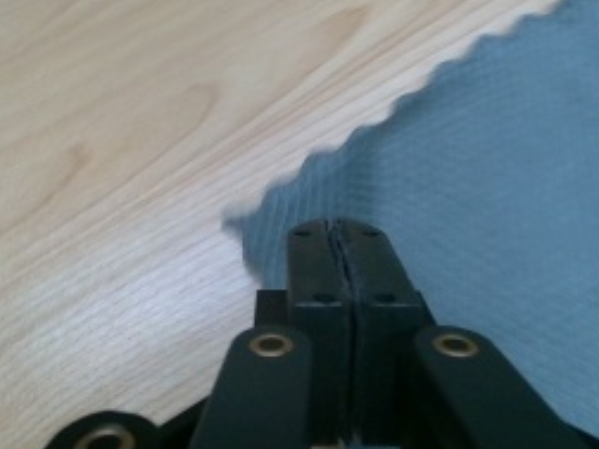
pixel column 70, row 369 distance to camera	12.6 cm.
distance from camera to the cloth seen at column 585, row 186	11.0 cm.
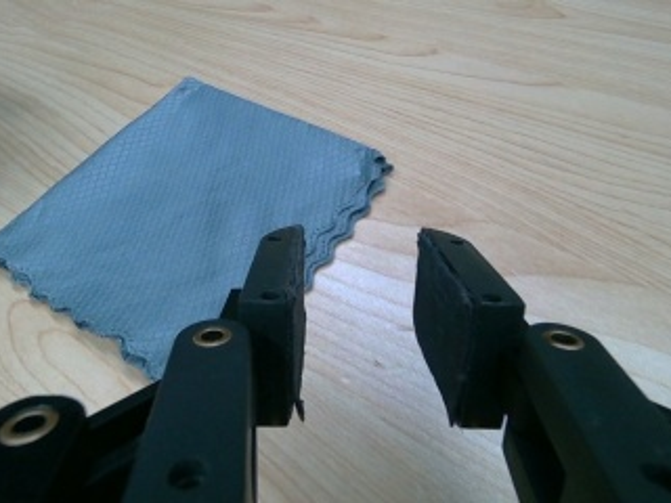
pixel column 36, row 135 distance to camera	23.7 cm.
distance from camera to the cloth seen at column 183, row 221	18.6 cm.
